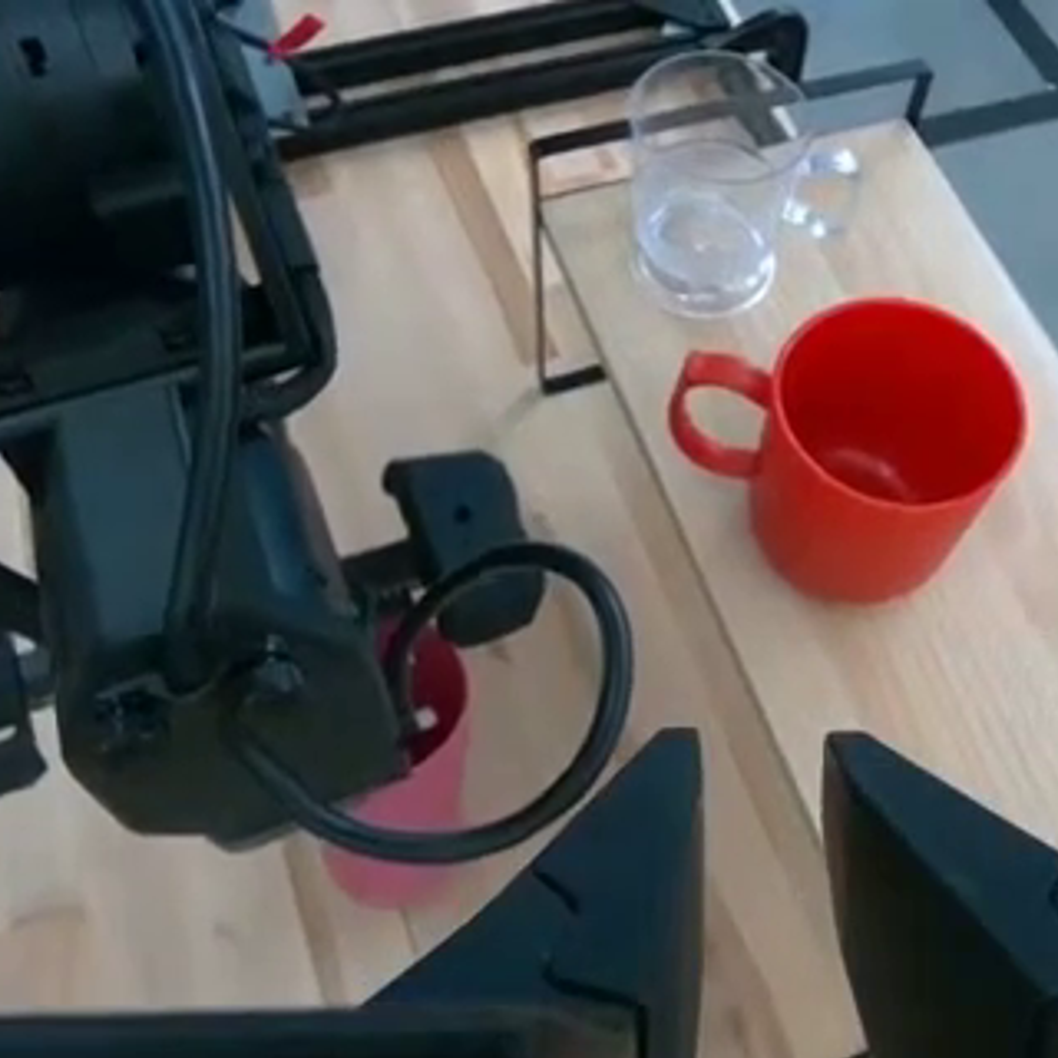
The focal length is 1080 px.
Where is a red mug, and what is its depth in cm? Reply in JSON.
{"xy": [877, 464], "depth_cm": 44.0}
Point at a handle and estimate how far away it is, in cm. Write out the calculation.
Location: (834, 170)
Opposite edges: (809, 232), (842, 149)
Apparent size = √((842 − 809)² + (232 − 149)²) = 89 px
True size ≈ 3.6 cm
Depth = focal length × true size ÷ apparent size = 1080 × 3.6 ÷ 89 = 43.7 cm
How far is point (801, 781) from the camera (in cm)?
39.5
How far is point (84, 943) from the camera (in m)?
0.485
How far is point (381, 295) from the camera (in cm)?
65.7
